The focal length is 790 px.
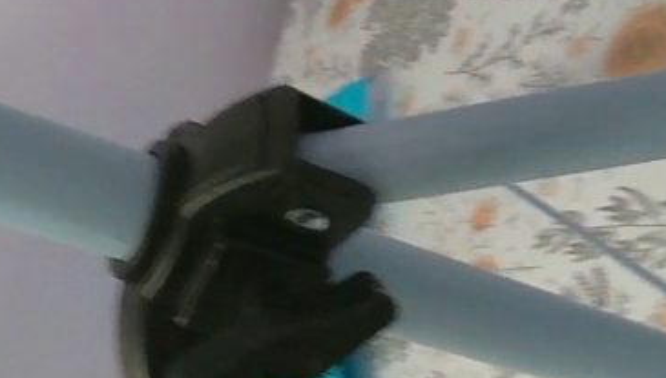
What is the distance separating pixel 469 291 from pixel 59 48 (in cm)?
67.7

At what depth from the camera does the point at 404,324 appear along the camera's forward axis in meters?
0.158

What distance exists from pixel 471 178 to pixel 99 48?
71.1cm

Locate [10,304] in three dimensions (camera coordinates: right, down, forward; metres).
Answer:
(-0.305, 0.108, 0.723)

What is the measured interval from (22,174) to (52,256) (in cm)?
66.4

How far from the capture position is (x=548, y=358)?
17.5 centimetres

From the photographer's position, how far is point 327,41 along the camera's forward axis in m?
0.699

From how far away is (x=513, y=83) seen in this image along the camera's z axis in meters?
0.449

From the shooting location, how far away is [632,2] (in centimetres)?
39.0

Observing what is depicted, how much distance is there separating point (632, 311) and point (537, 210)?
8.1 centimetres

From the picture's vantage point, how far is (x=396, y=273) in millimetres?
155

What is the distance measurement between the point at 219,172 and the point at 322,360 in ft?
0.109

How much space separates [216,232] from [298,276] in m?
0.015

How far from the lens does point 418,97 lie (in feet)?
1.762

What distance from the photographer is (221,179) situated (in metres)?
0.121

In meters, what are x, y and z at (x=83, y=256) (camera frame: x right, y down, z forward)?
(-0.246, 0.066, 0.758)

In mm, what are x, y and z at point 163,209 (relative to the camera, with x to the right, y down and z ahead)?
(-28, 3, 126)

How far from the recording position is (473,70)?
0.490 metres
